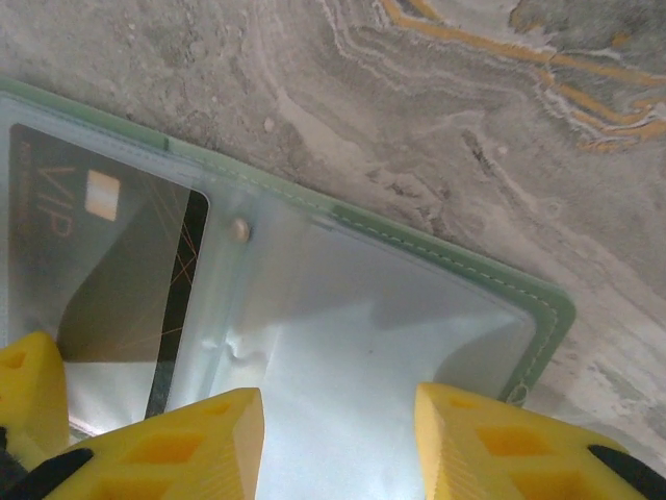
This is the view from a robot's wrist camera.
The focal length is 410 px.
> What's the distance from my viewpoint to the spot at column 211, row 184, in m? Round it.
0.10 m
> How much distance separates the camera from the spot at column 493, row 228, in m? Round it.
0.09 m
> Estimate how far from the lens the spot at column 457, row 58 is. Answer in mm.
85 mm
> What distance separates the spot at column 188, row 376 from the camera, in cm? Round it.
12 cm
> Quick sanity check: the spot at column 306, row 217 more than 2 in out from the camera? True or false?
True
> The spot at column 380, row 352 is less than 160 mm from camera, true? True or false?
True
